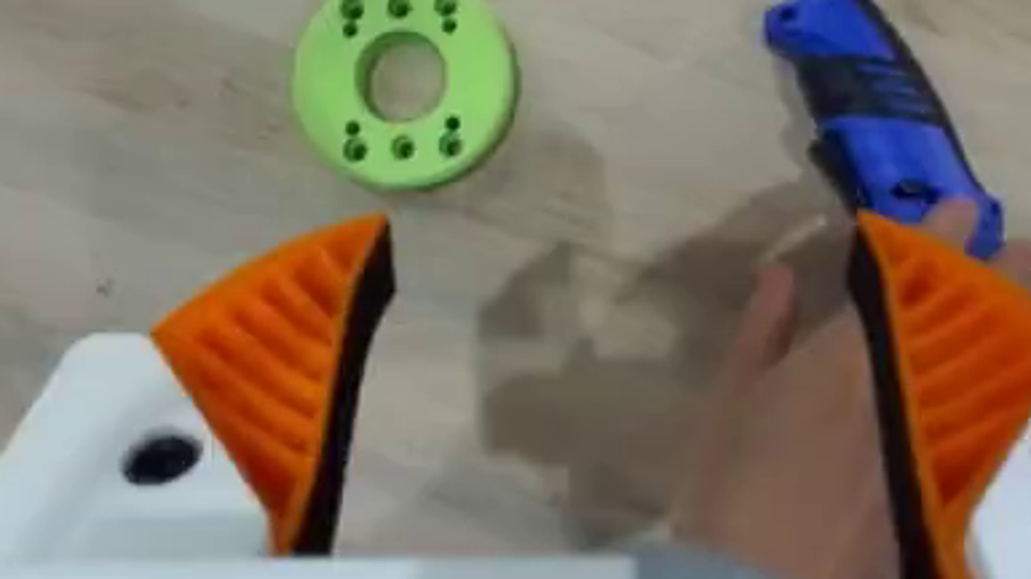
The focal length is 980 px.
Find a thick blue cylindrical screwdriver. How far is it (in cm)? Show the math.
Position in the image: (874, 138)
Edge pixels: (821, 165), (938, 100)
Apparent size = sqrt((938 - 821)^2 + (165 - 100)^2) = 134 px
Actual size ≈ 4.8 cm
Depth = focal length * actual size / apparent size = 980 * 4.8 / 134 = 35.1 cm
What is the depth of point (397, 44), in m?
0.386
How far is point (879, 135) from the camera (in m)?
0.351
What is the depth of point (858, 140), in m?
0.354
